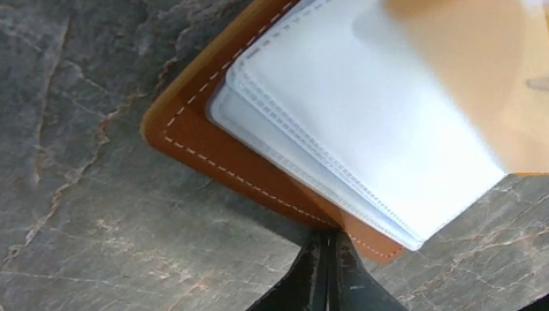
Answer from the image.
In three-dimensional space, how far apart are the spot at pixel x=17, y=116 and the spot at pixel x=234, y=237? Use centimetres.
About 6.2 cm
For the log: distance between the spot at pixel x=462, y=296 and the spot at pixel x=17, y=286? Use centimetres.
About 17.6 cm
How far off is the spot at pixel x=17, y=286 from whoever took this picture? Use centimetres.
About 12.3 cm
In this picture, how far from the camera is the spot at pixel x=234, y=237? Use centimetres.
About 13.6 cm
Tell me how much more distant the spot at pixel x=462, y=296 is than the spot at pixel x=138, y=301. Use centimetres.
About 7.5 cm
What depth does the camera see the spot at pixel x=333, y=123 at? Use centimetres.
About 10.4 cm
